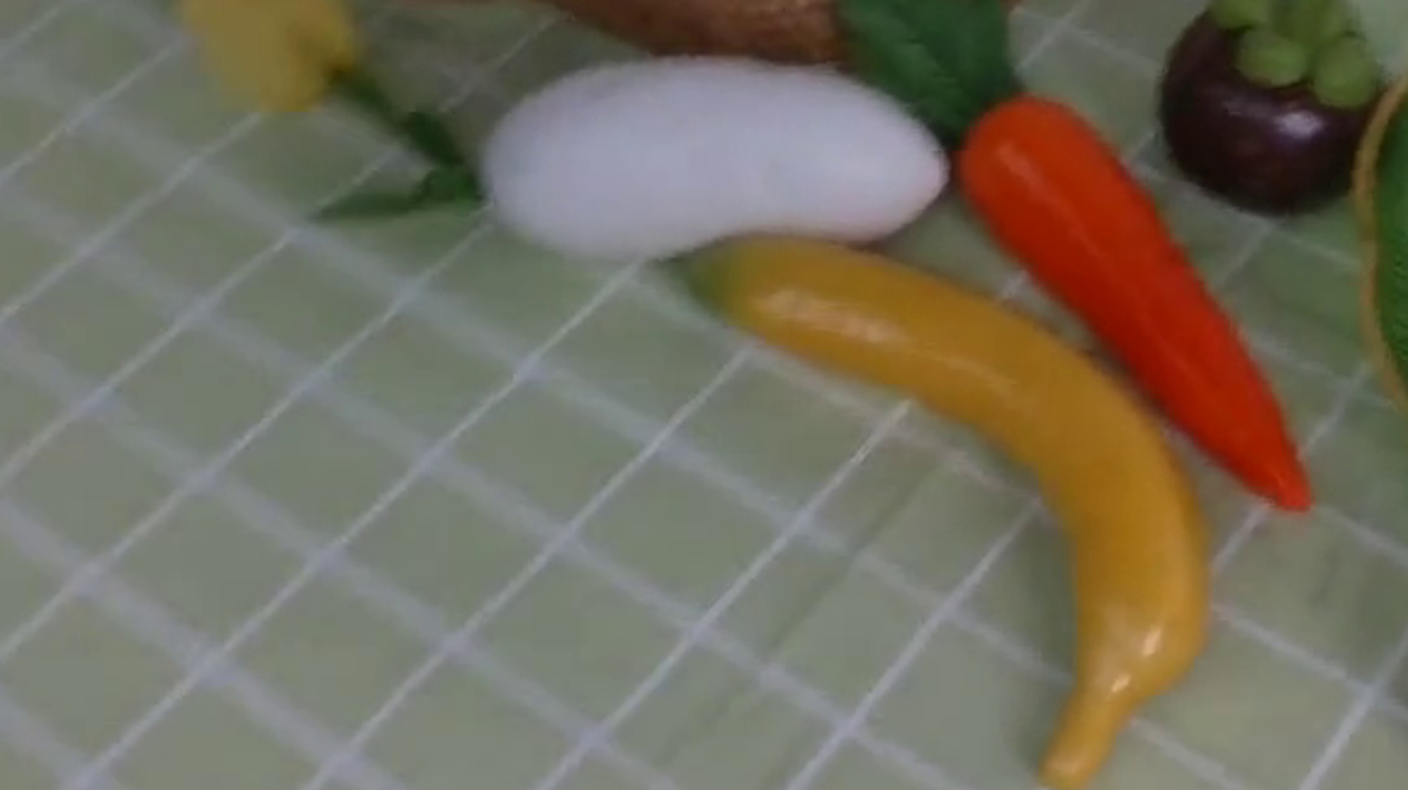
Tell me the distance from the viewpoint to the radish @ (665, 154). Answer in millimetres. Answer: ~589 mm
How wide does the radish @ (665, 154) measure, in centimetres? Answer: ~5.0 cm
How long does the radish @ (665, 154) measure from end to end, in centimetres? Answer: ~12.4 cm
